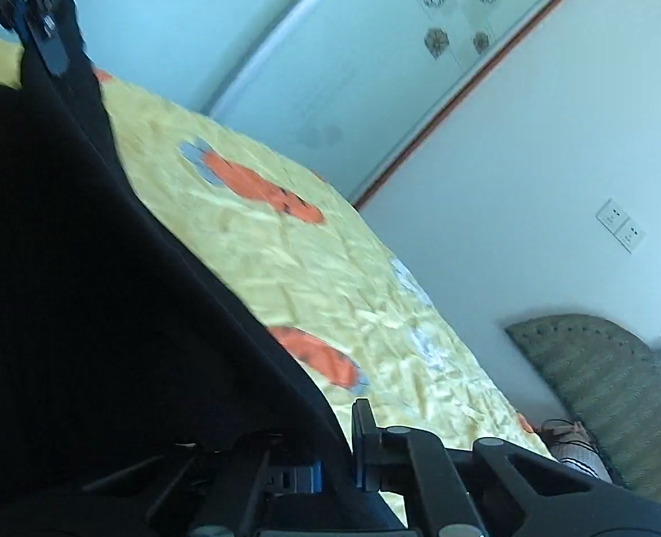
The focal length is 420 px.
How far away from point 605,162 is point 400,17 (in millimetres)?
818

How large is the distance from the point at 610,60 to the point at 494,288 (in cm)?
100.4

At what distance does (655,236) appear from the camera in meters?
1.086

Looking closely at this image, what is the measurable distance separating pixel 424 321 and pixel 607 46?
1.438 meters

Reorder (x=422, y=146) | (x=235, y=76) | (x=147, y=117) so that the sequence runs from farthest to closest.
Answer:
(x=422, y=146) > (x=235, y=76) > (x=147, y=117)

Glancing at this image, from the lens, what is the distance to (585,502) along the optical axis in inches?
2.13

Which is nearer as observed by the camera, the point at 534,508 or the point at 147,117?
the point at 534,508

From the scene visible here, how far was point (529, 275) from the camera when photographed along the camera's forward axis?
1300 millimetres

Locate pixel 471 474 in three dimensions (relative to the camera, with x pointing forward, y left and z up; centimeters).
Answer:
(8.0, -3.0, -4.3)

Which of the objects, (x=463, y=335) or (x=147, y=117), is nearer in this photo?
(x=147, y=117)

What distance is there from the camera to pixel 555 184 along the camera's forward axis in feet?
4.231

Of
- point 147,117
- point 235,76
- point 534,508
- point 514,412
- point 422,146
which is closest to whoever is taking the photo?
point 534,508

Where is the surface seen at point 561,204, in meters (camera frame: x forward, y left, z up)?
(1.270, -0.773, 0.233)

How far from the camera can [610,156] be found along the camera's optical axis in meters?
1.189

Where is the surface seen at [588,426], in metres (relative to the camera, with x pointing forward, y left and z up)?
(1.084, -0.808, -0.475)

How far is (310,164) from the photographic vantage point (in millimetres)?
1355

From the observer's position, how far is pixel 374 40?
43.03 inches

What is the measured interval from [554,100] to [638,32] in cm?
51.7

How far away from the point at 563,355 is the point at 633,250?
0.422m

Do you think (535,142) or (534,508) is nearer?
(534,508)

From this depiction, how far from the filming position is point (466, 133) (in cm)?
148.1

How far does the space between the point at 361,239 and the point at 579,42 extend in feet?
4.457

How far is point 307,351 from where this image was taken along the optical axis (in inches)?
12.81
